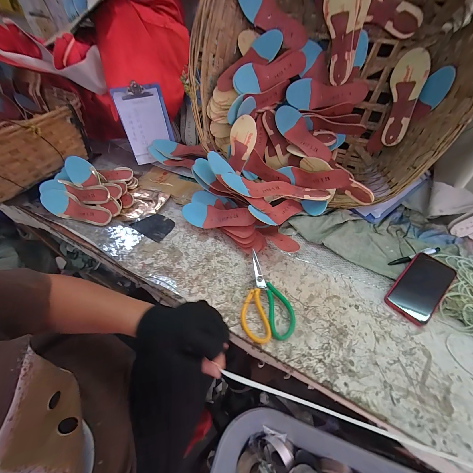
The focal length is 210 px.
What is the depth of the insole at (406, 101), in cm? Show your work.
Edges: (421, 47), (383, 144)
Actual size across the line of sight ≈ 24.7 cm
Size in the image = √((421 - 383)² + (144 - 47)²) = 104 px
Distance from the camera = focal length × actual size / size in the image = 210 × 24.7 / 104 = 49.9 cm
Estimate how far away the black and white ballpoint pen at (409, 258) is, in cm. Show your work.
Edges: (387, 264), (440, 248)
Actual size across the line of sight ≈ 12.7 cm
Size in the image = √((440 - 387)² + (264 - 248)²) = 55 px
Distance from the camera = focal length × actual size / size in the image = 210 × 12.7 / 55 = 48.5 cm
